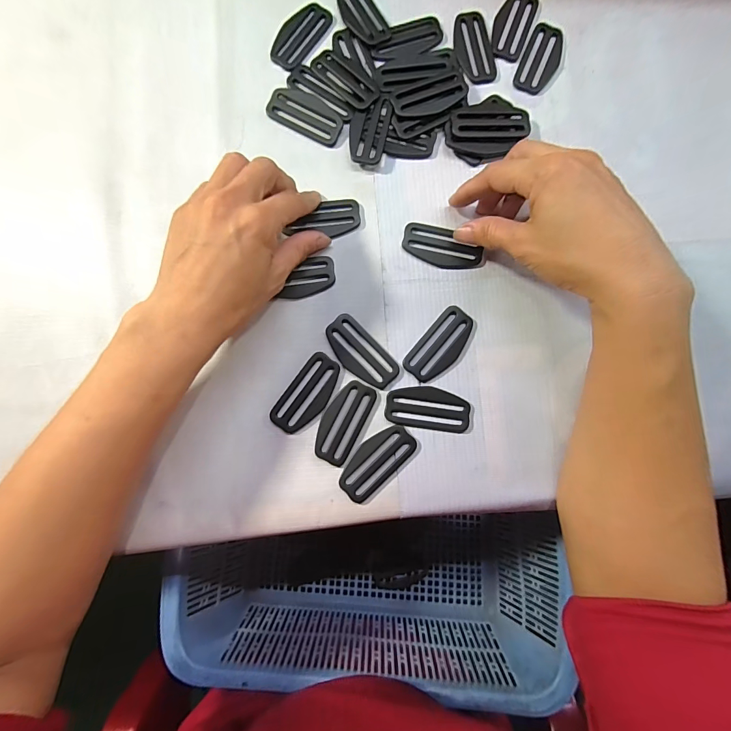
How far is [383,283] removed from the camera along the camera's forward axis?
0.27 metres

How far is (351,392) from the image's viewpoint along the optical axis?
10.20 inches

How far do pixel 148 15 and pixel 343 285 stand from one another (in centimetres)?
27.8

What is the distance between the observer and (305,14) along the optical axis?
0.959 ft

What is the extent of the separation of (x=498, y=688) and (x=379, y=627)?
11.7 cm

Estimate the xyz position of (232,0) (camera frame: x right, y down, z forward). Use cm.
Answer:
(-10.7, -29.5, 29.6)

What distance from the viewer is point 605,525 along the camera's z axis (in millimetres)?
215

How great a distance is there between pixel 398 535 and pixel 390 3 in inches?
19.95

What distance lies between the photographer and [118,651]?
0.41m

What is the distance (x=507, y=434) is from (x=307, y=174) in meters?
0.25

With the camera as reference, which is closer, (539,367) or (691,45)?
(539,367)

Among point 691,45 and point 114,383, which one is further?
point 691,45

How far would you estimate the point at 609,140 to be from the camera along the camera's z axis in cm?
28.2

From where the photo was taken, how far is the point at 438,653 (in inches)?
13.46

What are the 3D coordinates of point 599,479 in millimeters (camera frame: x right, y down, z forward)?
(138, 68, 216)

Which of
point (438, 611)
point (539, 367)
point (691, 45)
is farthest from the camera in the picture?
point (438, 611)

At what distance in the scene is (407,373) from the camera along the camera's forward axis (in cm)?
26.2

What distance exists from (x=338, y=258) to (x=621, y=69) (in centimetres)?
27.5

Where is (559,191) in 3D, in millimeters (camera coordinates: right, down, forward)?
(103, -92, 194)

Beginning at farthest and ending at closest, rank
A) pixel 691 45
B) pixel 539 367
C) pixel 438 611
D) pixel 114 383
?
pixel 438 611
pixel 691 45
pixel 539 367
pixel 114 383

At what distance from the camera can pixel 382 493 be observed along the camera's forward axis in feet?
0.83

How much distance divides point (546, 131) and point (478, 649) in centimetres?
46.0
